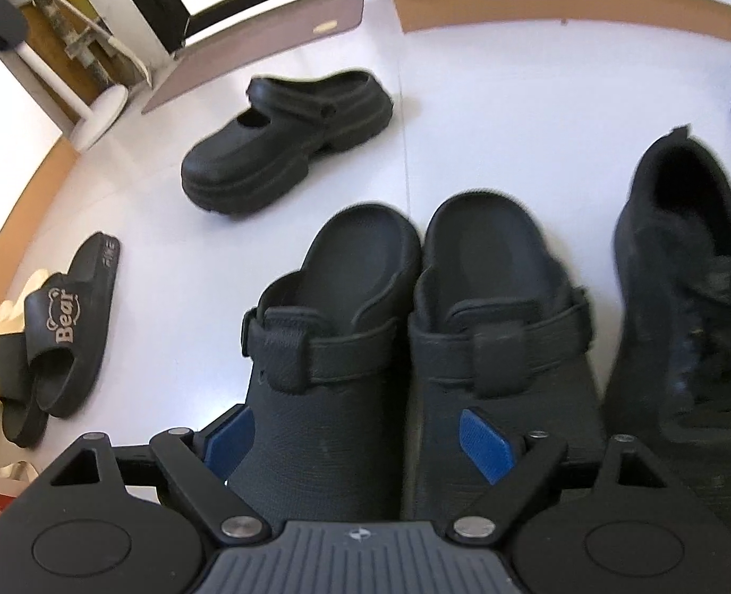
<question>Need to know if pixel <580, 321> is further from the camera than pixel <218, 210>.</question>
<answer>No.</answer>
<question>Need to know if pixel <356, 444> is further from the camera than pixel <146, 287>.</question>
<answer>No.</answer>
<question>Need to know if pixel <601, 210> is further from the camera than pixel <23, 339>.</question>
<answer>No.</answer>
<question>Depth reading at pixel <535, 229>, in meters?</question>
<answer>0.271 meters.</answer>
